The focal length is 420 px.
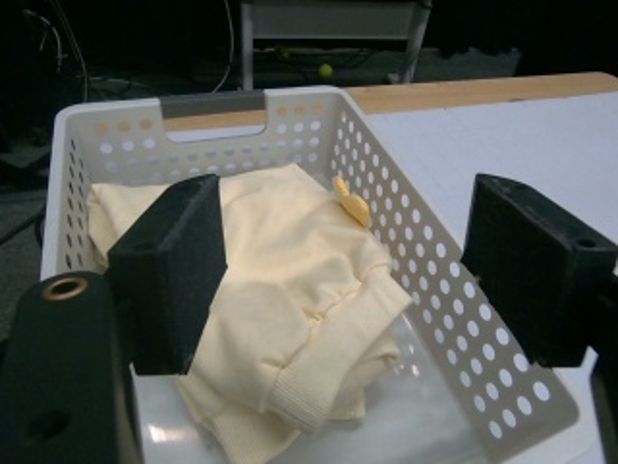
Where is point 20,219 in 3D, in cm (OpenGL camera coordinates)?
(-79.8, 3.5, -118.5)

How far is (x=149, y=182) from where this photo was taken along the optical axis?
33.5 cm

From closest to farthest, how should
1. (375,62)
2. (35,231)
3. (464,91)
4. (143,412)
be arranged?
1. (143,412)
2. (464,91)
3. (35,231)
4. (375,62)

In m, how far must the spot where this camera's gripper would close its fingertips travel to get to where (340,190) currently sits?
0.19

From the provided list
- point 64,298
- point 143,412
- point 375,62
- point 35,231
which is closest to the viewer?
point 64,298

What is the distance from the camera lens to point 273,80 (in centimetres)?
189.0

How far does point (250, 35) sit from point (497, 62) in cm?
151.2

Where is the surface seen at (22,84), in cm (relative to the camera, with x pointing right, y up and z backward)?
(-82.0, 42.3, -122.4)

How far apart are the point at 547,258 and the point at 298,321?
15.0cm

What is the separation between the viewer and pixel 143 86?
68.14 inches

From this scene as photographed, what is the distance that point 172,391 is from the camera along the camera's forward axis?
0.792 ft

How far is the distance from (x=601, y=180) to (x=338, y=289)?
36.9 cm

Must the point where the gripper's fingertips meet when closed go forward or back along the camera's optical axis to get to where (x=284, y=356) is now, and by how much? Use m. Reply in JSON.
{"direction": "forward", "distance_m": 0.091}

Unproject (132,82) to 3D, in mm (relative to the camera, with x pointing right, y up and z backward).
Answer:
(-721, 613, -1738)

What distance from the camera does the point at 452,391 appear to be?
0.25 metres

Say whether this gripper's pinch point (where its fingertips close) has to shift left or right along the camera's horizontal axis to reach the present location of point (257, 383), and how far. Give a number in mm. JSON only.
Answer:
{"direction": "left", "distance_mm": 32}

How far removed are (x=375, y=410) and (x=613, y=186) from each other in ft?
1.22

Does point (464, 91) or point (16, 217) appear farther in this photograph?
point (16, 217)

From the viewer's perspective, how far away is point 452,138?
465 mm

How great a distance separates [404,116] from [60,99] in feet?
4.55

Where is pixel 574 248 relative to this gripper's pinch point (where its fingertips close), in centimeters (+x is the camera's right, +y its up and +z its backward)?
(3.9, -0.7, 3.4)

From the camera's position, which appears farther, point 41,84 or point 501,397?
point 41,84

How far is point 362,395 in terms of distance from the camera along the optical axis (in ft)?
0.78

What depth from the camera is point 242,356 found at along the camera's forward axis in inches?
7.81

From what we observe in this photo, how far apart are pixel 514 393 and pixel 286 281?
0.455ft

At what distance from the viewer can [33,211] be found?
1212mm

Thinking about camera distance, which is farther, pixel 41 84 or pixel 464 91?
pixel 41 84
